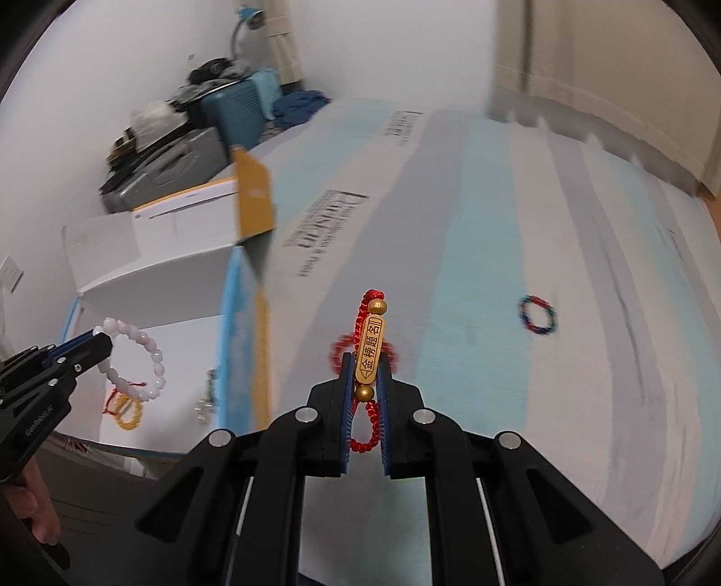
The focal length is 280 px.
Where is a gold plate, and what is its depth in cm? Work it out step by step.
Position in the image: (374, 326)
Endpoints: (363, 383), (376, 314)
Span in the image = √((376 - 363)² + (383 - 314)²) = 70 px
Physical span ≈ 2.9 cm
Distance = focal length · physical span / span in the image = 280 · 2.9 / 70 = 11.6 cm
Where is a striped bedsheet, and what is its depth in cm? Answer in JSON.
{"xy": [456, 214], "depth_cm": 51.0}
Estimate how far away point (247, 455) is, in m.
0.06
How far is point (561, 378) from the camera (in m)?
0.28
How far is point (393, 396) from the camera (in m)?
0.09
